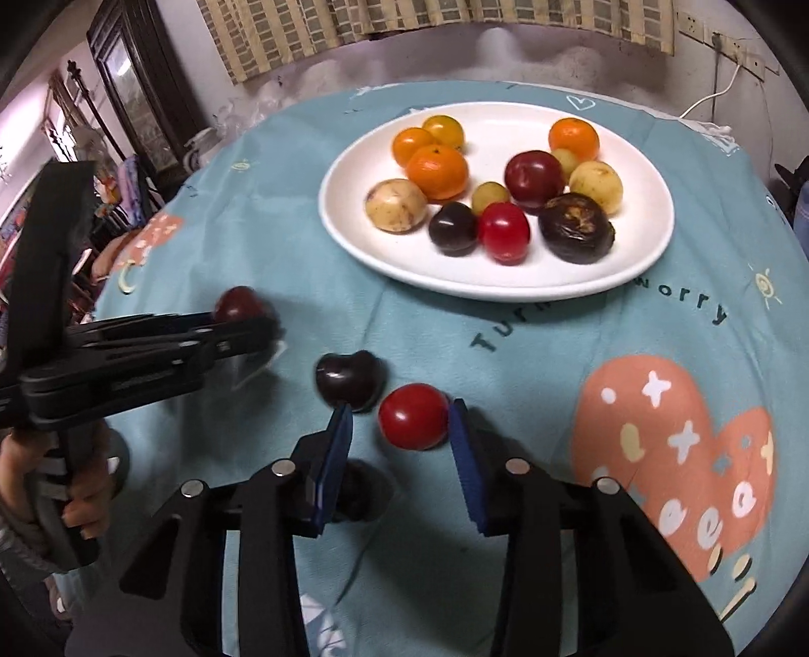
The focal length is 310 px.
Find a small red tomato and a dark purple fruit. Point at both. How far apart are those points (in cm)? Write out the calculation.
Small red tomato: pixel (413, 415), depth: about 12.0 cm
Dark purple fruit: pixel (349, 378), depth: about 13.4 cm
Difference across the image: about 3.0 cm
Depth difference = 13.4 - 12.0 = 1.4 cm
Straight-line distance = sqrt(difference across the image^2 + depth difference^2) = sqrt(3.0^2 + 1.4^2) = 3.3 cm
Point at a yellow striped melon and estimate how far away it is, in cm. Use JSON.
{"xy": [395, 204], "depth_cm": 18.0}
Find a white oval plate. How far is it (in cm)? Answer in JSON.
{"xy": [637, 252], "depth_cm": 12.8}
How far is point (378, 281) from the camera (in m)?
0.185
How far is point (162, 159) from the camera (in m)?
1.080
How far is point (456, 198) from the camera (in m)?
0.208
